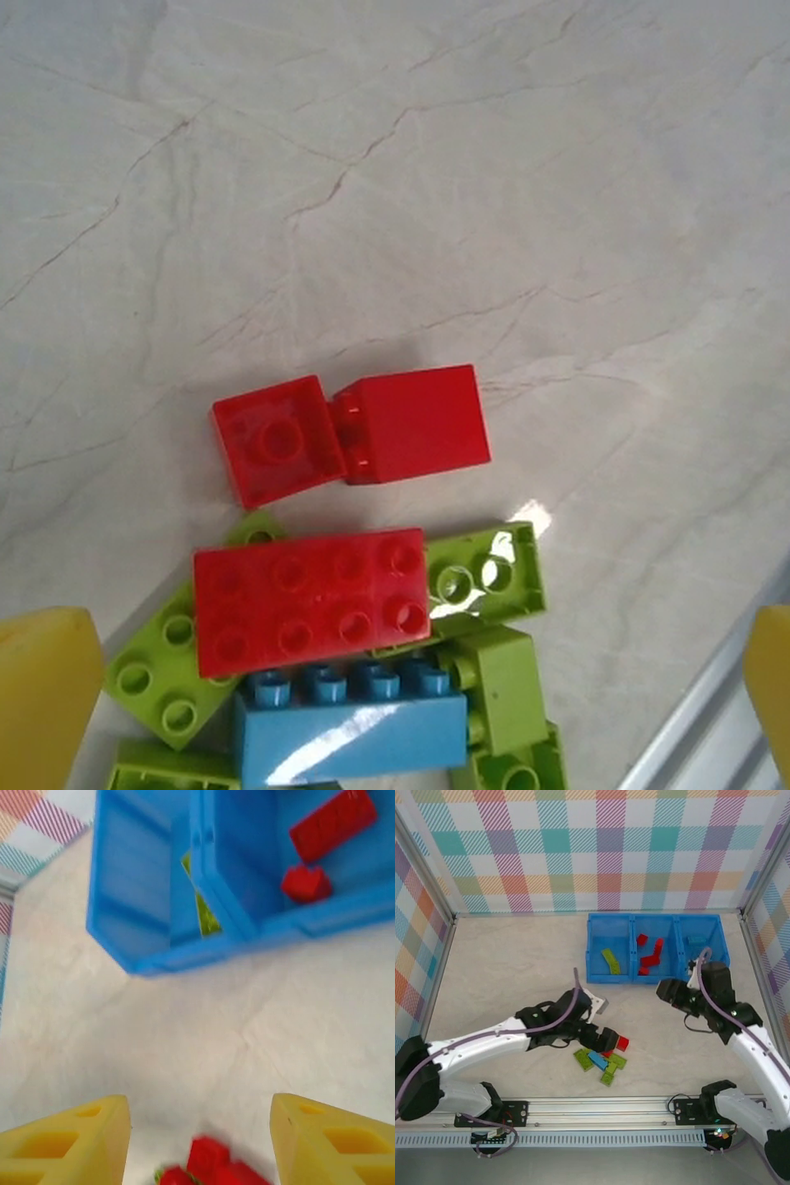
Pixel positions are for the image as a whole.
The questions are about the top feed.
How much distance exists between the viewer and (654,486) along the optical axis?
25.9 cm

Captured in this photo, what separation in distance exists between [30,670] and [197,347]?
138mm

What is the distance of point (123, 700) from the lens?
177mm

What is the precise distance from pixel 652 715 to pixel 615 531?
0.235 feet

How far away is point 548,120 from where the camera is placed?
0.269 metres

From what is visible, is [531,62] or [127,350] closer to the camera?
[127,350]

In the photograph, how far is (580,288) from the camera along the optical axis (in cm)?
26.1

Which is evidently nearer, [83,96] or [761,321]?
[83,96]

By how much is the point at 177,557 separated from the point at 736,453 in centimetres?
23.1

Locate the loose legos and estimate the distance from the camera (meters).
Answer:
[311,604], 0.174 meters

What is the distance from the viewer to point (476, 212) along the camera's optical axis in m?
0.249

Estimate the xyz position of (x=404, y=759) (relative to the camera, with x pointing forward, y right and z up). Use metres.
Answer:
(0.178, 0.003, -0.101)

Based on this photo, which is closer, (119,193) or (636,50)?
(119,193)

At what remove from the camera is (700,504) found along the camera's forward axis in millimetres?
266

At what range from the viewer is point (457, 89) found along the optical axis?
0.837 feet

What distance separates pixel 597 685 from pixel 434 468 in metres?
0.116

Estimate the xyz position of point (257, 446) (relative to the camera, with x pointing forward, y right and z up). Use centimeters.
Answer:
(18.7, -3.9, -1.5)

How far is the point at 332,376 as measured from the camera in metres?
0.220
